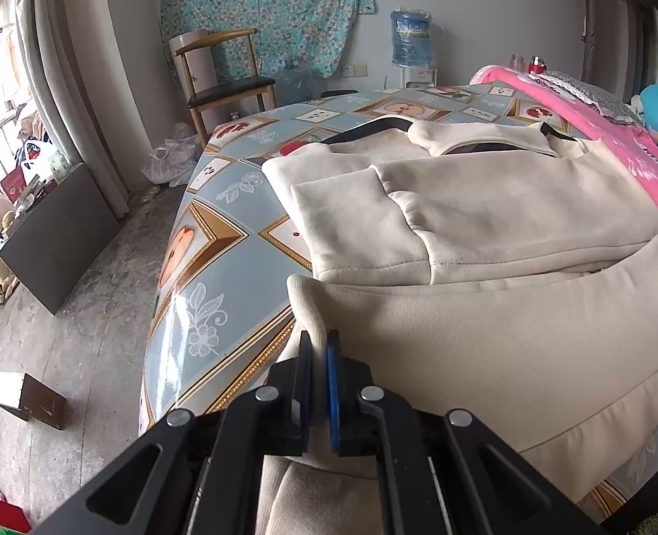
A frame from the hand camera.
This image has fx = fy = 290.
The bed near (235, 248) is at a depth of 21 centimetres.
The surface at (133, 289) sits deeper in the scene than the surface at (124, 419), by 31 centimetres.
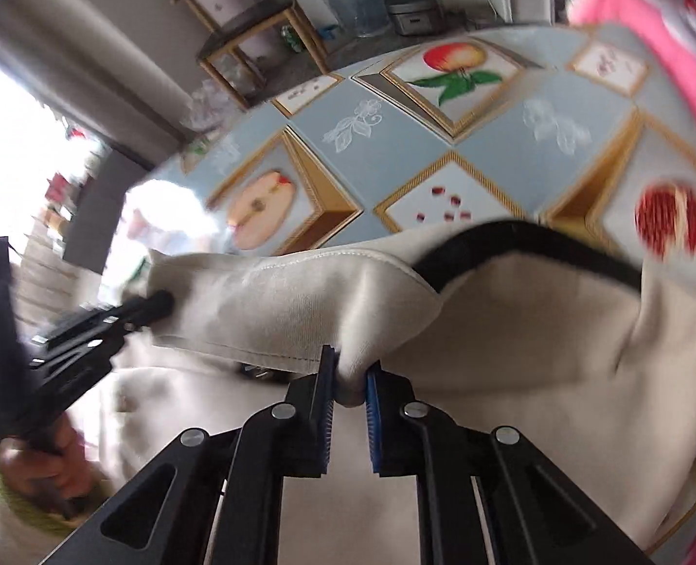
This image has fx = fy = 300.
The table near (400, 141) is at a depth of 20 centimetres.
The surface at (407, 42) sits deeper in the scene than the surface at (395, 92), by 74 centimetres.
